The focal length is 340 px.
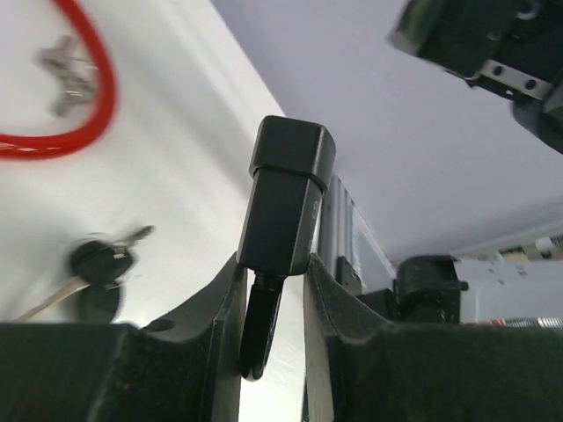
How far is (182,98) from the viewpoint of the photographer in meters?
0.334

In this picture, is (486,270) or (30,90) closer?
(30,90)

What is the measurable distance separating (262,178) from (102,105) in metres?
0.188

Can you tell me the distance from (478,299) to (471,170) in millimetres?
361

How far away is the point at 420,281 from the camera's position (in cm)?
39.8

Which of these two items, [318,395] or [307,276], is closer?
[318,395]

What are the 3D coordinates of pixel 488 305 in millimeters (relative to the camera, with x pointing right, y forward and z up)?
(224, 370, -98)

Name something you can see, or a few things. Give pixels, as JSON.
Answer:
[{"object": "red cable", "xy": [105, 83]}]

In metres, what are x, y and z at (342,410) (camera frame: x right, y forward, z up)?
(0.011, 0.062, -0.036)

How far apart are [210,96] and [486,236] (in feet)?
2.171

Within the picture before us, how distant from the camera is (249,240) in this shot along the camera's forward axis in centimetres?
10.3

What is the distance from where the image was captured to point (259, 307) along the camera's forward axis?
103 mm

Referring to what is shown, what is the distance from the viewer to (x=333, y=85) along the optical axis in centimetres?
58.3

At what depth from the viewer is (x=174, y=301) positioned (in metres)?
0.236

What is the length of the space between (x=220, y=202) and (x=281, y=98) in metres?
0.347

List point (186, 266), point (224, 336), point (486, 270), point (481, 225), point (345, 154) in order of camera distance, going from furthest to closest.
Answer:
point (481, 225) → point (345, 154) → point (486, 270) → point (186, 266) → point (224, 336)

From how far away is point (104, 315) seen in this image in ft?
0.587

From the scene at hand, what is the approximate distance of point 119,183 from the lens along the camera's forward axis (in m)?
0.232
